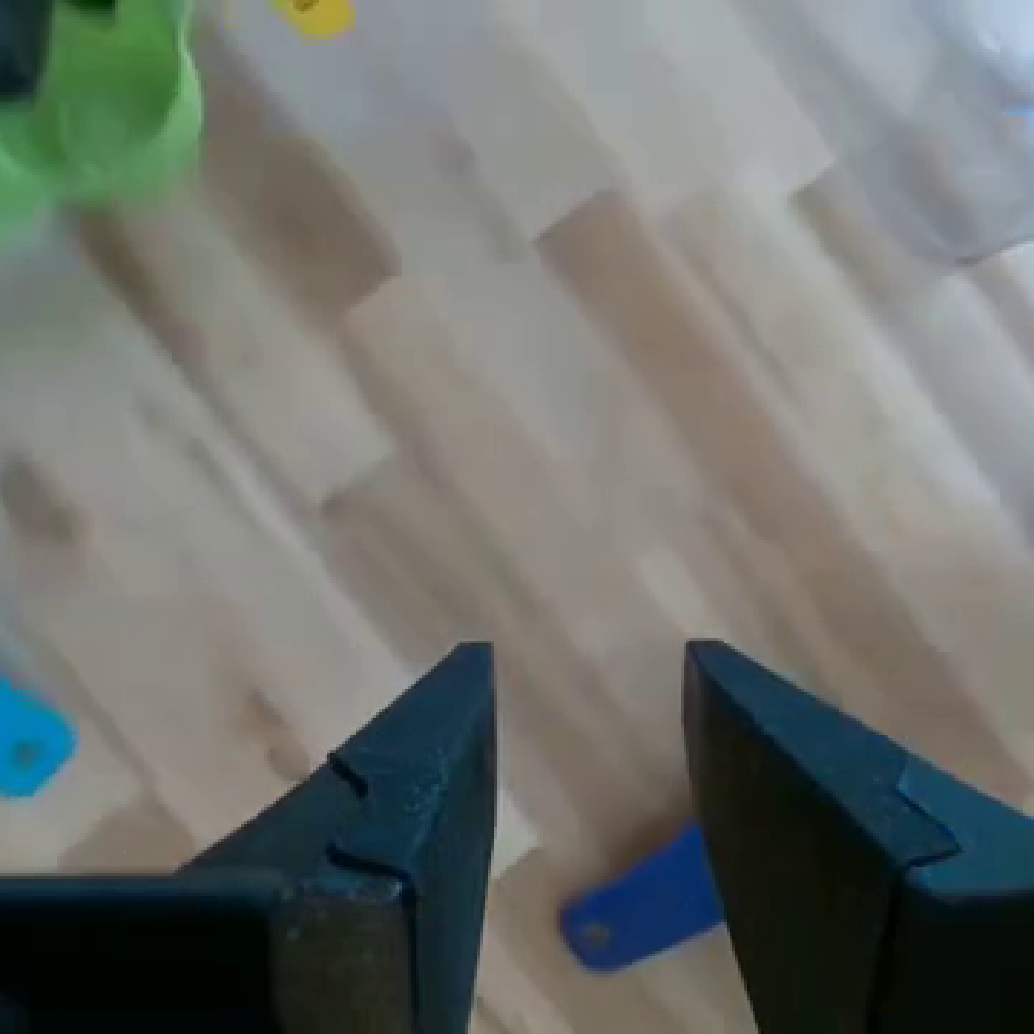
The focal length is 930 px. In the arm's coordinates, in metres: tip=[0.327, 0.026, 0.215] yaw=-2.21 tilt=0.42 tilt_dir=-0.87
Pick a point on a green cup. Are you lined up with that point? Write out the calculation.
Green cup: pixel (96, 145)
Spot straight below the gripper: (477, 599)
Error right in the image ~ -0.118 m
Error up in the image ~ 0.138 m
Image right, in the arm's axes = (cos(yaw), sin(yaw)) = (cos(-2.21), sin(-2.21)) = (-0.597, -0.803)
Image up, in the arm's axes = (-sin(yaw), cos(yaw)) = (0.803, -0.597)
Move = error right * image right + error up * image up = -0.118 * (-0.597, -0.803) + 0.138 * (0.803, -0.597) = (0.181, 0.012) m
Target = tip + move = (0.327, 0.026) + (0.181, 0.012) = (0.508, 0.038) m
Length of the move = sqrt(0.181**2 + 0.012**2) = 0.181 m
Lined up (within 0.02 m)? 0.181 >= 0.02, so no
